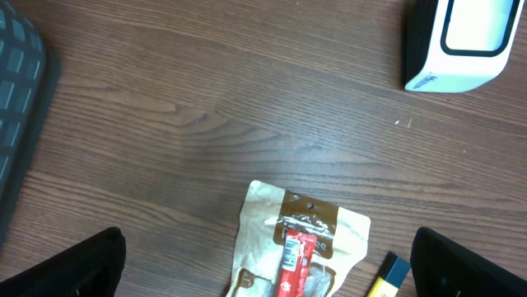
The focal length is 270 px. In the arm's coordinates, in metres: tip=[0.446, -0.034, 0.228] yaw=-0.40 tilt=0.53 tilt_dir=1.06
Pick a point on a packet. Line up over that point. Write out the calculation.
Packet: at (278, 210)
Spot straight below the gripper: (252, 190)
Error right in the picture ~ 0.031 m
Error up in the picture ~ -0.023 m
Picture right, in the arm's axes = (cos(yaw), sin(yaw)) = (cos(-0.40), sin(-0.40)) = (0.921, -0.389)
Picture up, in the arm's axes = (-sin(yaw), cos(yaw)) = (0.389, 0.921)
Move = error right * picture right + error up * picture up = 0.031 * (0.921, -0.389) + (-0.023) * (0.389, 0.921) = (0.020, -0.033) m
New position = tip + move = (0.446, -0.034) + (0.020, -0.033) = (0.466, -0.067) m
Length of the move = sqrt(0.020**2 + (-0.033)**2) = 0.039 m
Lined up before the move (within 0.02 m)? 0.039 >= 0.02, so no
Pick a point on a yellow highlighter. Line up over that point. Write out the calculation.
Yellow highlighter: at (389, 283)
Spot straight below the gripper: (252, 190)
Error right in the picture ~ 0.163 m
Error up in the picture ~ -0.107 m
Picture right, in the arm's axes = (cos(yaw), sin(yaw)) = (cos(-0.40), sin(-0.40)) = (0.921, -0.389)
Picture up, in the arm's axes = (-sin(yaw), cos(yaw)) = (0.389, 0.921)
Move = error right * picture right + error up * picture up = 0.163 * (0.921, -0.389) + (-0.107) * (0.389, 0.921) = (0.109, -0.162) m
New position = tip + move = (0.446, -0.034) + (0.109, -0.162) = (0.555, -0.196) m
Length of the move = sqrt(0.109**2 + (-0.162)**2) = 0.195 m
Lined up before the move (within 0.02 m)? 0.195 >= 0.02, so no
